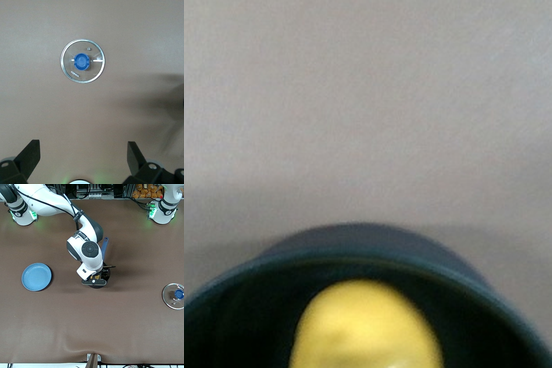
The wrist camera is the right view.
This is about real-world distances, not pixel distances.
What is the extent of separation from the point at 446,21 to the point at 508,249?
0.110 m

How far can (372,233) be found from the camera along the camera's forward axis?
0.251 m

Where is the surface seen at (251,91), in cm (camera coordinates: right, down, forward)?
(-5.6, -4.4, 25.9)

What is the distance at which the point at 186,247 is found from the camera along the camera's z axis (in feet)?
0.876

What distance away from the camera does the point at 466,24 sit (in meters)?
0.252

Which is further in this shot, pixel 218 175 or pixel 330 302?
pixel 218 175

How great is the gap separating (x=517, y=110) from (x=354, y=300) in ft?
0.379

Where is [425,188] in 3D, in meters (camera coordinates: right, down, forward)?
(0.027, 0.002, 0.258)

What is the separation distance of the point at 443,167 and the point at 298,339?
0.343 feet

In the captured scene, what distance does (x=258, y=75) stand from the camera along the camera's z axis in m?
0.259

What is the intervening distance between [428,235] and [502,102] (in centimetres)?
7.1

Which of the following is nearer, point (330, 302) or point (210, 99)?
point (330, 302)

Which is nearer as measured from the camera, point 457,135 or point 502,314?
point 502,314

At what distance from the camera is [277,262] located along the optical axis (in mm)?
200

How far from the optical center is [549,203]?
0.256 meters

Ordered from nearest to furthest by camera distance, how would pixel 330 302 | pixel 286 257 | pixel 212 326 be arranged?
pixel 286 257, pixel 330 302, pixel 212 326

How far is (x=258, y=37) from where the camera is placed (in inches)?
10.13

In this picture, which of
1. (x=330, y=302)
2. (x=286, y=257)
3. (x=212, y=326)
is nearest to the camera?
(x=286, y=257)

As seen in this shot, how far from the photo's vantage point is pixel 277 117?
0.852ft

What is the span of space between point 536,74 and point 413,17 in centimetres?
6.2

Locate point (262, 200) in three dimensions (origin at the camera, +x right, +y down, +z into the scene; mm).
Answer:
(-52, 8, 263)

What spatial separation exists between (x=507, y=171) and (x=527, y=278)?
0.053 m

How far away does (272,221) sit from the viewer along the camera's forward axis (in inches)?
10.37
